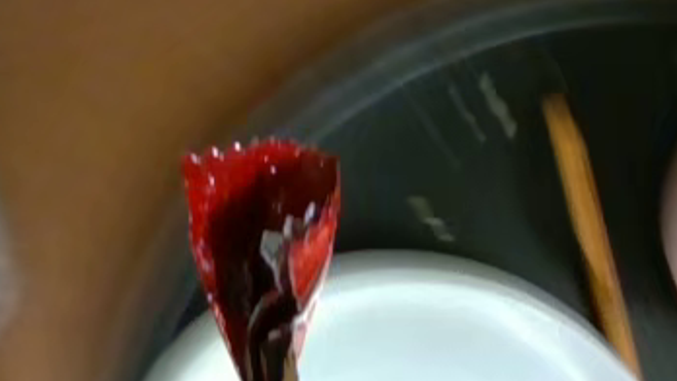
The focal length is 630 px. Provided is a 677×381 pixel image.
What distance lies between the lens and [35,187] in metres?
0.212

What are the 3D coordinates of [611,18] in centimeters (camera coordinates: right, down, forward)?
(8.9, -5.7, 21.6)

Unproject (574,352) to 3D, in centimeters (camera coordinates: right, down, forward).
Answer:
(7.6, 5.3, 21.2)

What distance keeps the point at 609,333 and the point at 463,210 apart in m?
0.065

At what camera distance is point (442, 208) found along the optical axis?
0.216m

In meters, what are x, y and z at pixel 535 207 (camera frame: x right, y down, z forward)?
(0.065, 0.006, 0.218)

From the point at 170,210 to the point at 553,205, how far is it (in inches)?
5.11

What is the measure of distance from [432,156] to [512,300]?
53 millimetres

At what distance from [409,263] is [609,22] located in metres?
0.103

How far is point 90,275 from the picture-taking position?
0.704ft

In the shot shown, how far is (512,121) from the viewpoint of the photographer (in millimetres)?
216

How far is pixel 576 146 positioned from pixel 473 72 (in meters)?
0.042

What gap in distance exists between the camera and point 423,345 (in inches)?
8.50

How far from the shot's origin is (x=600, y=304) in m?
0.221

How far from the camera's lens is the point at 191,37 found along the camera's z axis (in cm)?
21.2

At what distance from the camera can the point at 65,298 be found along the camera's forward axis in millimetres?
215

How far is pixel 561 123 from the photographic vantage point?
0.216m
